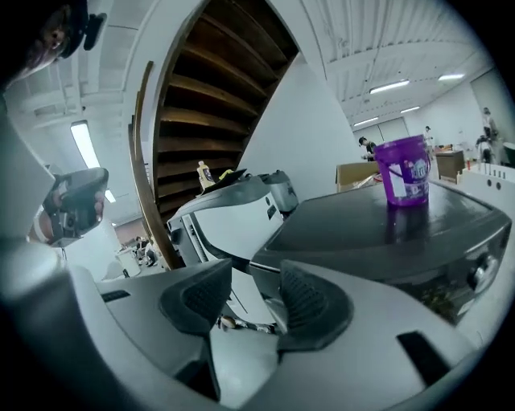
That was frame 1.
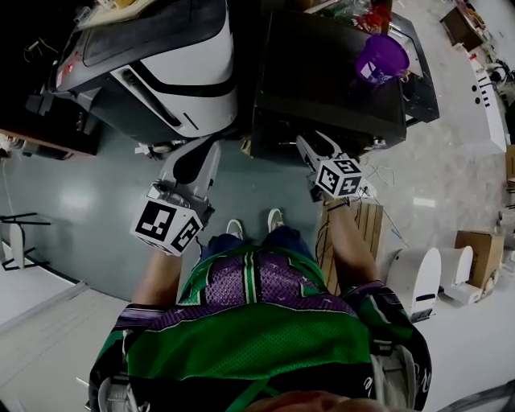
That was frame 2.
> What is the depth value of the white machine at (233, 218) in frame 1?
Roughly 50.9 centimetres from the viewpoint.
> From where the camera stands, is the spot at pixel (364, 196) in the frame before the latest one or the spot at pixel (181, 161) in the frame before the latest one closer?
Pretty sure it's the spot at pixel (364, 196) in the frame before the latest one.
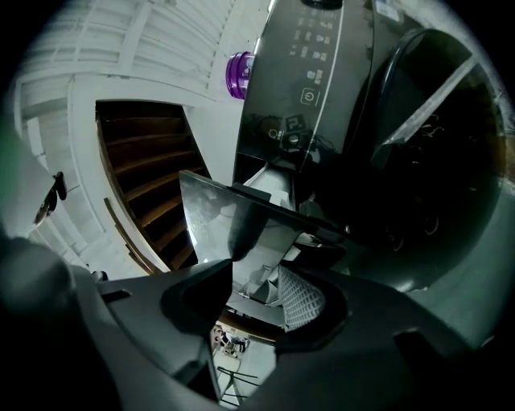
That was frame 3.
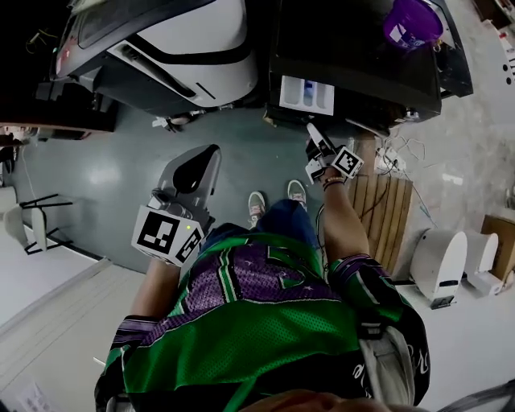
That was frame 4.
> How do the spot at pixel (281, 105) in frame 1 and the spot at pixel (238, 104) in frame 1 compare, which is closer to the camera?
The spot at pixel (238, 104) in frame 1 is nearer.
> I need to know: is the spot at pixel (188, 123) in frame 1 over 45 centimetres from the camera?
Yes.
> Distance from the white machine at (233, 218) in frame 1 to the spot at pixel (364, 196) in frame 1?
Roughly 55.5 centimetres.
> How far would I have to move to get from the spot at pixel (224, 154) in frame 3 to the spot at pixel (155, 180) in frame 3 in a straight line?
It's about 98.0 centimetres.
